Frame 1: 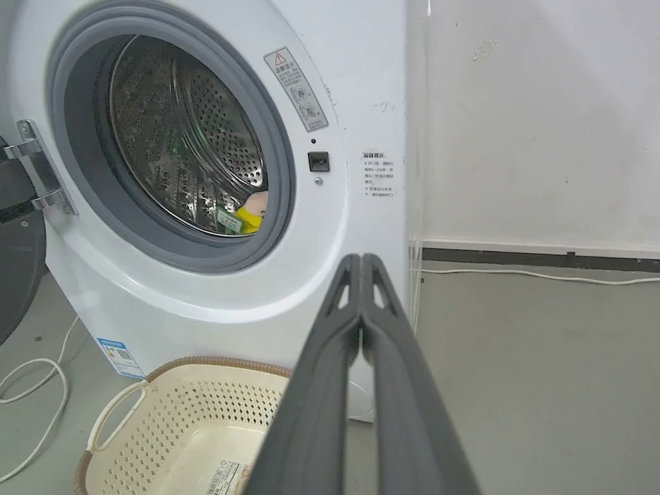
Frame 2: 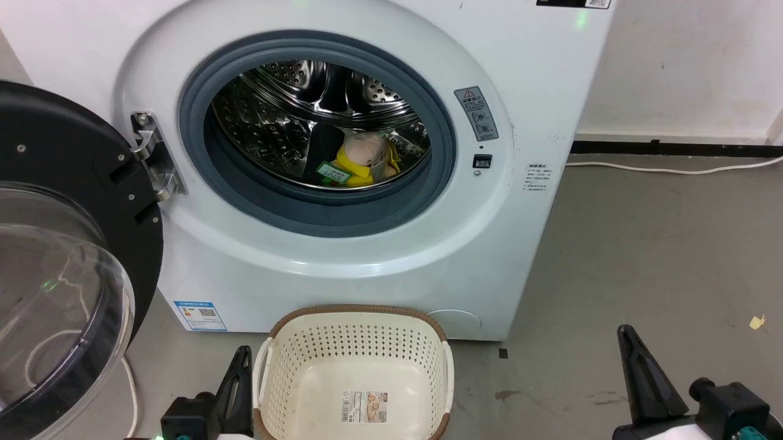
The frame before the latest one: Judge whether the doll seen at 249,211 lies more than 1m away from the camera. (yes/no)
No.
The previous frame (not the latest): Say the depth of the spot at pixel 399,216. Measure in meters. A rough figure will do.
~0.35m.
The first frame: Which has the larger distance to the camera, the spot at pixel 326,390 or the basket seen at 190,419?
The basket seen at 190,419.
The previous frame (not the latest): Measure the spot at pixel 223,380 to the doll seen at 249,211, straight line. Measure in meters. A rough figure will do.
~0.29m.
